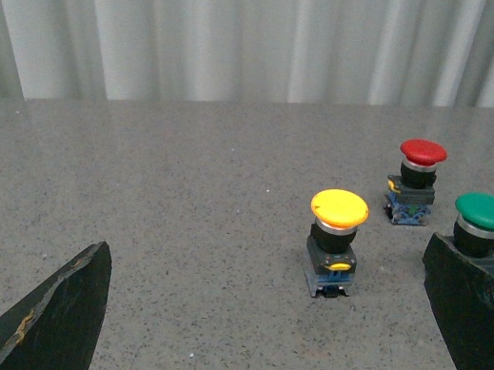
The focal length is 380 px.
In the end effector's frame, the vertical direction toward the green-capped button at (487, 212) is down.
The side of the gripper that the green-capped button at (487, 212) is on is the right.
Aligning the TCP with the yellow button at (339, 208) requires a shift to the right.
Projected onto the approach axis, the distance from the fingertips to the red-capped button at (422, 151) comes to 8 inches.
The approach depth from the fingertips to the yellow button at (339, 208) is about 5 inches.
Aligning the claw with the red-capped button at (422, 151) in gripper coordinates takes 6 inches to the right and 3 inches down.
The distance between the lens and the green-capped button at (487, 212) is 10 inches.
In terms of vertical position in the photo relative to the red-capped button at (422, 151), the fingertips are further down.
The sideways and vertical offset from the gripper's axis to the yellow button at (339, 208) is 3 inches to the right and 3 inches down.
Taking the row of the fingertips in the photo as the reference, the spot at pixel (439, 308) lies below it.
